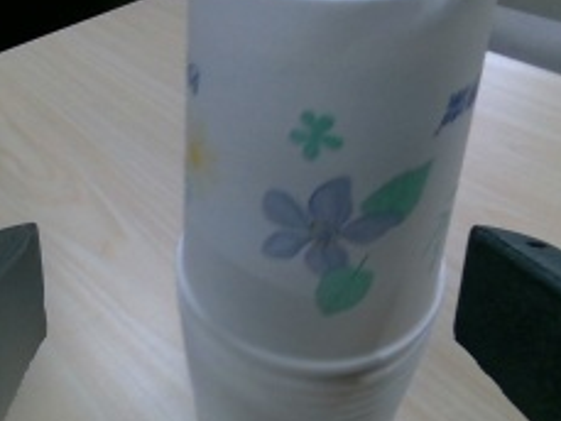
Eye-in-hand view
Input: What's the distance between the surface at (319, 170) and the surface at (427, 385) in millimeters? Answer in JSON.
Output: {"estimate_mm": 171}
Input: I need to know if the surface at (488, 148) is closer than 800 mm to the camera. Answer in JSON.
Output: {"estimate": true}
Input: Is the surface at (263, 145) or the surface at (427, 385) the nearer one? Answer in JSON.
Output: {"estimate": "surface at (263, 145)"}
